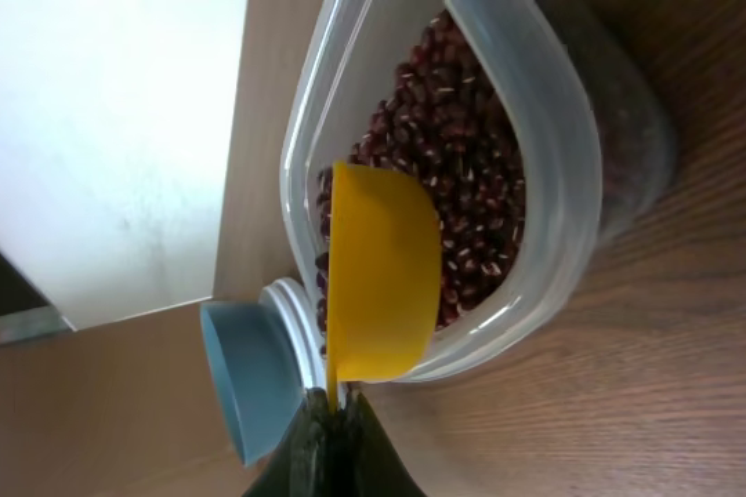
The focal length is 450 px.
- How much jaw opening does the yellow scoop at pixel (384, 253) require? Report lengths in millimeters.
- 26 millimeters.
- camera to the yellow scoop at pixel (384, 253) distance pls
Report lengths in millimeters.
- 103 millimeters.
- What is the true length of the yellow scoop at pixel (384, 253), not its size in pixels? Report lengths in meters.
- 0.052 meters.
